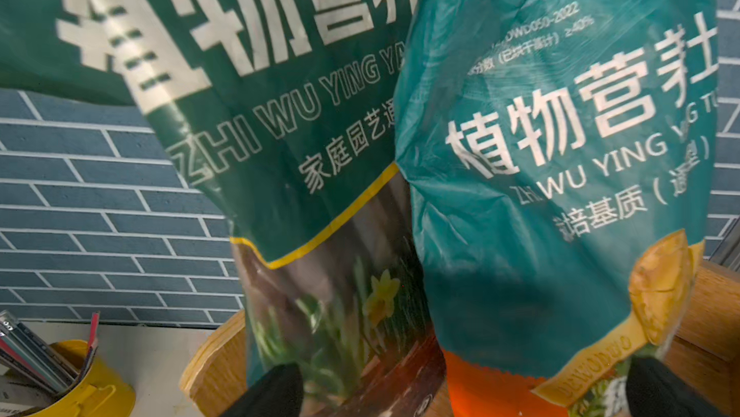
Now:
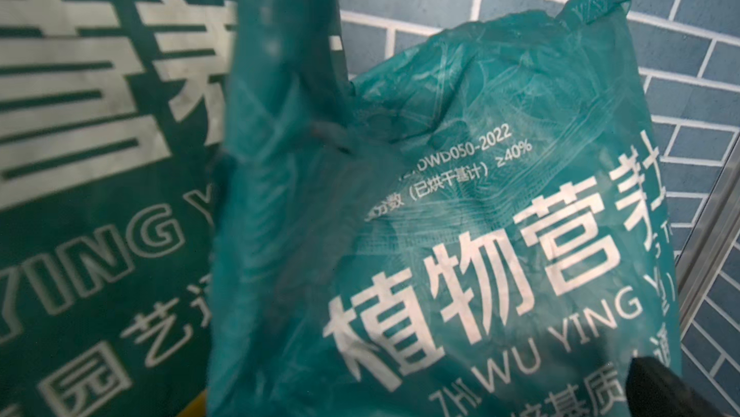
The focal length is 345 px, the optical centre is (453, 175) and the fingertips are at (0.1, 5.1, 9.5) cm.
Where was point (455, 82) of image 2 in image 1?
out of view
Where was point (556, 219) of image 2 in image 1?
[607, 81]
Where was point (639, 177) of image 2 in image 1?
[681, 50]
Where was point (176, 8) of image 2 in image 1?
out of view
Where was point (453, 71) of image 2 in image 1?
out of view
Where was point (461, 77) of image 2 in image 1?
out of view
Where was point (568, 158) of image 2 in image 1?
[622, 31]
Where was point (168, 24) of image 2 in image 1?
out of view
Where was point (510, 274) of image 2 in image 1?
[568, 120]
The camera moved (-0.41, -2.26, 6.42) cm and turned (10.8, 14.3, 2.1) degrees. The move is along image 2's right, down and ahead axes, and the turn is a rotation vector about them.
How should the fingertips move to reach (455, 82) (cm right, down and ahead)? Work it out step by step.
Match in image 1: out of view, so can't triangulate
Depth by eye ≈ 10.4 cm
Right of the camera ≈ 0.1 cm
Down from the camera ≈ -2.6 cm
From the fingertips = (right, down, depth) - fingertips = (0.1, -2.6, 10.4) - (0.1, 5.1, 9.5) = (0.0, -7.7, 0.9) cm
Between the fingers? no
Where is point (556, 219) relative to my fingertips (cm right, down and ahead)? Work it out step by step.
Match in image 1: (607, 81)
Lens distortion: small, but non-square pixels can throw off triangulation
Depth by eye ≈ 9.9 cm
Right of the camera = (x - centre x) · depth / focal length = (556 - 453) · 9.9 / 345 = 3.0 cm
Down from the camera = (y - centre y) · depth / focal length = (219 - 175) · 9.9 / 345 = 1.3 cm
From the fingertips = (right, down, depth) - fingertips = (3.0, 1.3, 9.9) - (0.1, 5.1, 9.5) = (2.9, -3.8, 0.4) cm
Between the fingers? no
